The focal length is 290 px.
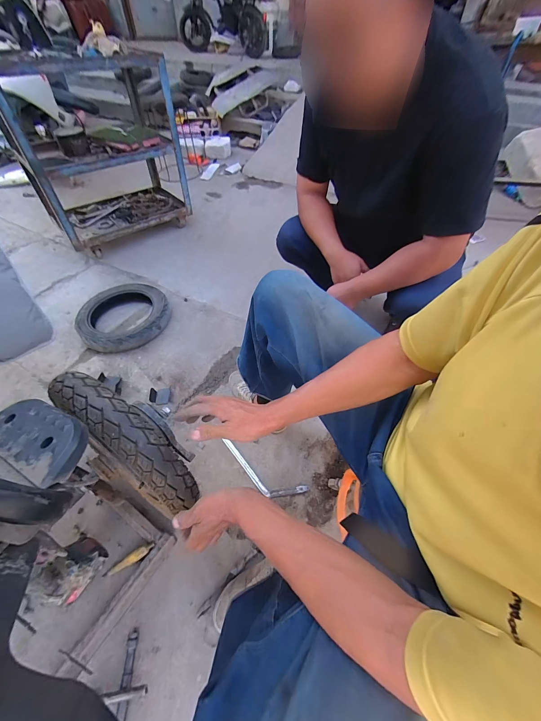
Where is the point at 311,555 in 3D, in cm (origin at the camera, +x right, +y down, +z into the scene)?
(5.0, 24.1, 35.8)

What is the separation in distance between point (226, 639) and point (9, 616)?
32.1cm

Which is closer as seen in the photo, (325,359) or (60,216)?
(325,359)

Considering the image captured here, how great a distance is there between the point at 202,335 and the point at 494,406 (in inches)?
43.50

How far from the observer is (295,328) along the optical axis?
533 mm

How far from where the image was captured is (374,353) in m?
0.43

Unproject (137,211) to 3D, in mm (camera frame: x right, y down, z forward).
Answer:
(-811, -913, 1766)

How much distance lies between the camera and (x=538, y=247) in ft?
0.78

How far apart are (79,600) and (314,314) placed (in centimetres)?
81.1

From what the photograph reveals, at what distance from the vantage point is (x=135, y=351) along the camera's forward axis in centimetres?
114.9

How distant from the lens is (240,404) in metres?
0.48

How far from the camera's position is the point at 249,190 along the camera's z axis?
225.1 cm

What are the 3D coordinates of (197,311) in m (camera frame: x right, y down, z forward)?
(-0.333, -0.224, 1.327)

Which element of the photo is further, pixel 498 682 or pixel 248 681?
pixel 248 681

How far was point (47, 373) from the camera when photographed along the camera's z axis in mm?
1125

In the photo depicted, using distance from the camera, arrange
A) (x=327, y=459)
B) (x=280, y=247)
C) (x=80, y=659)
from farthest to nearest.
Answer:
1. (x=280, y=247)
2. (x=327, y=459)
3. (x=80, y=659)

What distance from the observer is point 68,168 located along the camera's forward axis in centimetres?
132.9

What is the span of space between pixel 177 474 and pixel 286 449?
0.45 meters

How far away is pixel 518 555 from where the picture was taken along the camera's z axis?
203 mm

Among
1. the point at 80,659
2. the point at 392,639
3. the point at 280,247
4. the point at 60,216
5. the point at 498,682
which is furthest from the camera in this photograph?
the point at 60,216

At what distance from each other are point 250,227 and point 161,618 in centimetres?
204.8

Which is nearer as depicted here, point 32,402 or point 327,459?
point 32,402

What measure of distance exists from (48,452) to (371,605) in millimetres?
398
